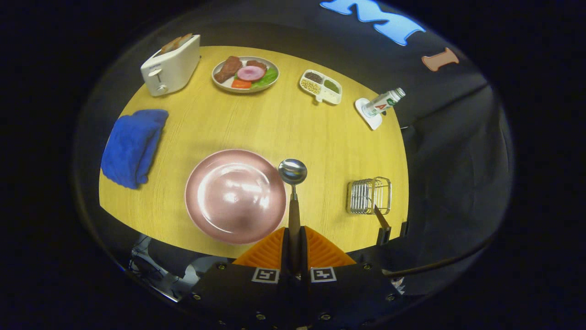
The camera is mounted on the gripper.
- the round wooden table at x=274, y=129 / the pink plate at x=236, y=195 distance: 20 cm
- larger camera distance pixel x=365, y=207 or pixel x=306, y=269: Pixel x=365, y=207
- more remote of the pink plate at x=236, y=195 and pixel x=280, y=250: The pink plate at x=236, y=195
- camera depth of the round wooden table at x=274, y=129: 36 cm
